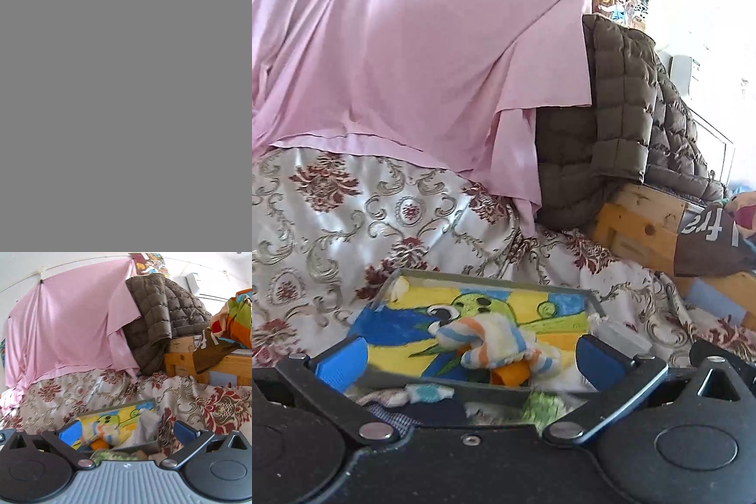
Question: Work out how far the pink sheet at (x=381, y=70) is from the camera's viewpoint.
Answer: 83.0 cm

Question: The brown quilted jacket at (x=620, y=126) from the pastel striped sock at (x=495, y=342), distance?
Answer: 59.6 cm

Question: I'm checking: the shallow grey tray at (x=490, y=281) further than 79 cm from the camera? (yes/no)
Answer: no

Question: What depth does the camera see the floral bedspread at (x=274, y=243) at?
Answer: 44.4 cm

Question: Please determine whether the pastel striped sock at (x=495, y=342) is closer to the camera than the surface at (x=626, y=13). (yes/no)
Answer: yes

